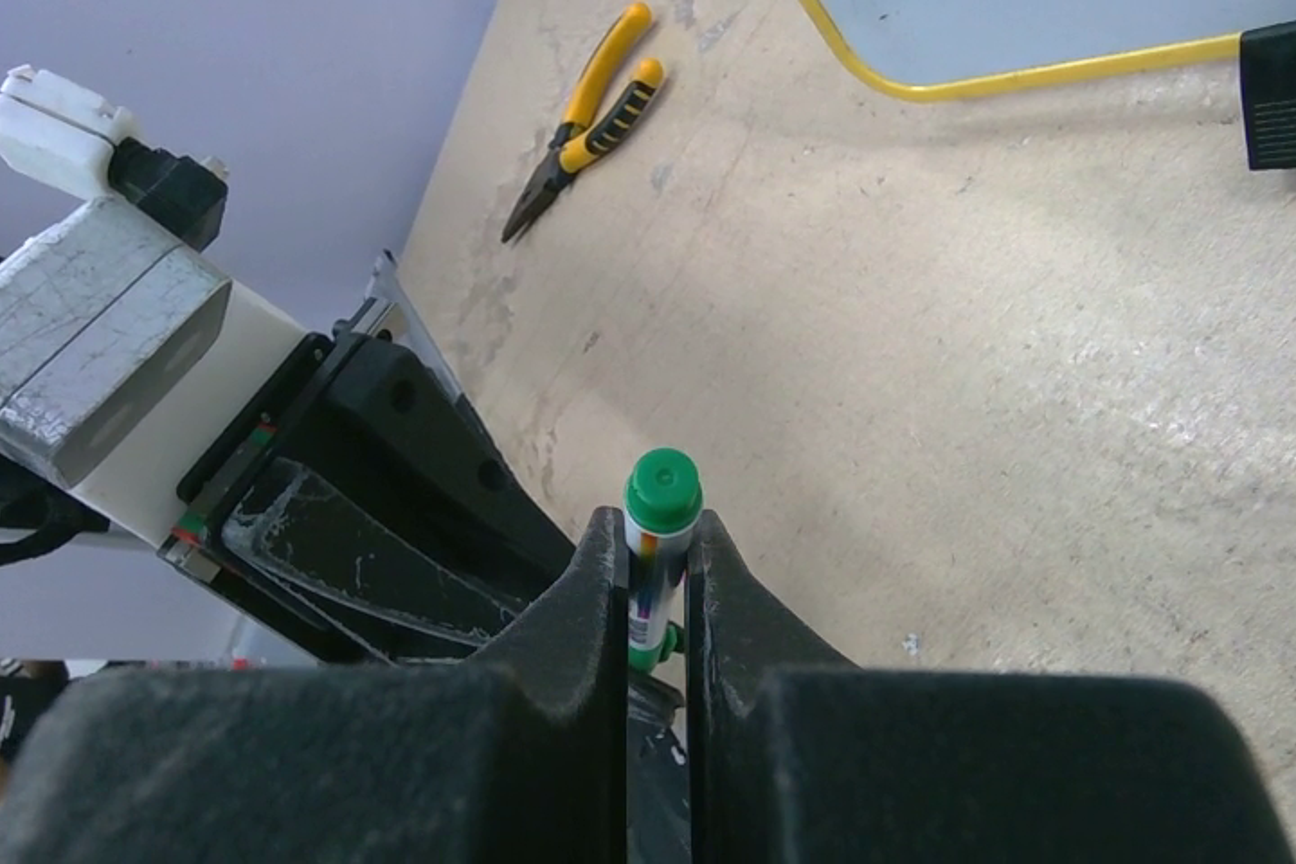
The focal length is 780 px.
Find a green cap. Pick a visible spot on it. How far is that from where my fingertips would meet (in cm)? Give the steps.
Where the fingertips would meet: at (659, 581), depth ≈ 14.8 cm
Green cap: at (663, 494), depth ≈ 11.0 cm
Forward = object depth - fingertip depth = 11.0 - 14.8 = -3.8 cm
Right of the fingertips ≈ 0.1 cm
Down from the fingertips ≈ -1.9 cm
Total distance = √(forward² + right² + down²) = √((-3.8)² + 0.1² + (-1.9)²) = 4.2 cm
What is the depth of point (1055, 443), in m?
0.21
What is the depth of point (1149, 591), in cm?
18.4
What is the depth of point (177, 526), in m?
0.16
